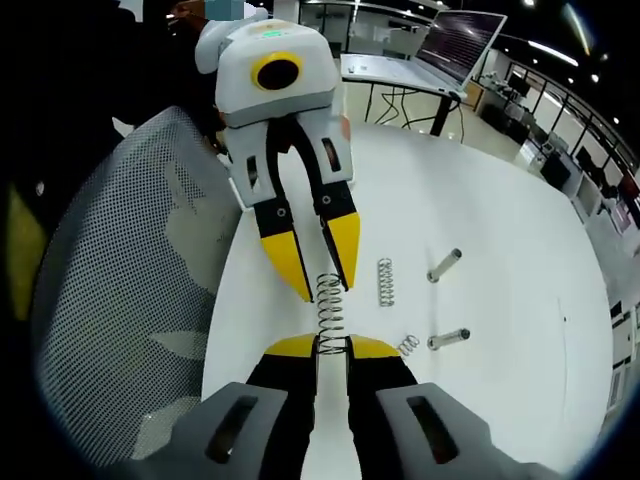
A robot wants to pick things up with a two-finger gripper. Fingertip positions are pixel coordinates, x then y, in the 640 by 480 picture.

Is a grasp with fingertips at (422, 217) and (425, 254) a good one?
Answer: No

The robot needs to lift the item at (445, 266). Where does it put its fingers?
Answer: [[443, 280], [445, 255]]

